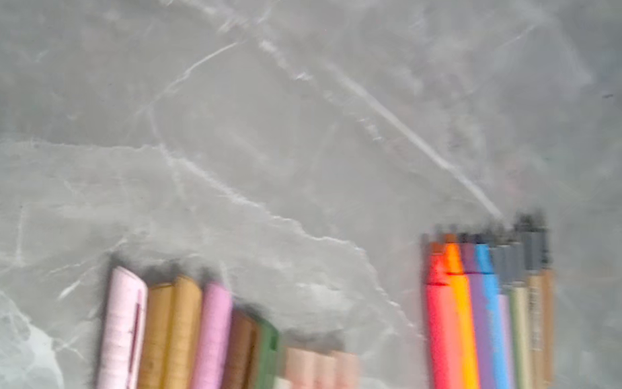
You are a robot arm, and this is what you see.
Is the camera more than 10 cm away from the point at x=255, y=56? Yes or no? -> Yes.
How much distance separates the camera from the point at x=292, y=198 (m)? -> Roughly 0.277 m from the viewpoint.
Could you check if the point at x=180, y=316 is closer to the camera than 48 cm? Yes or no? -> Yes.
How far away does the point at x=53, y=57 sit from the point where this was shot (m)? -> About 0.191 m from the camera.
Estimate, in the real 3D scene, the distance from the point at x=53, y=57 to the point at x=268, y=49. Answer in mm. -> Best guess: 129 mm.
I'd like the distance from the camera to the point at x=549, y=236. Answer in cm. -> Close to 44.8 cm.
